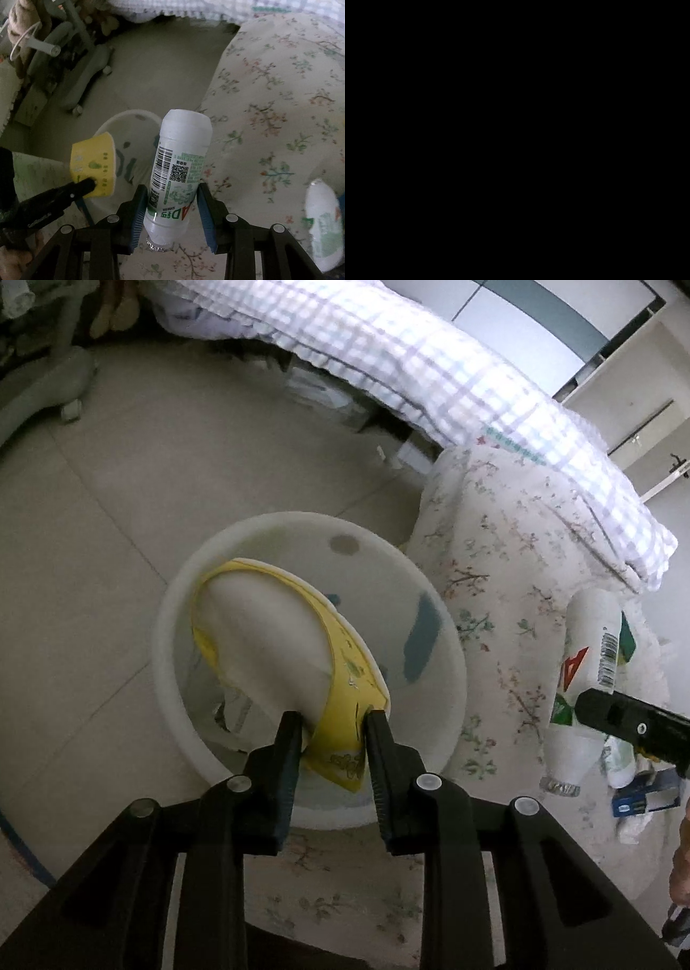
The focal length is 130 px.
I want the one farther from the camera, the white plastic bottle seen at column 181, row 155 or the floral quilt seen at column 269, row 108. -> the floral quilt
point column 154, row 202 further than 200 mm from cam
Reply YES or NO. -> NO
Please report the distance between the lens and point column 241, row 137. Report lengths in millimetres. A rough figure will do. -> 151 mm
How far apart are the floral quilt seen at column 269, row 108 and the white plastic bottle seen at column 181, row 155 in real space, point to point, in millimetres? A rough figure will do. -> 145 mm
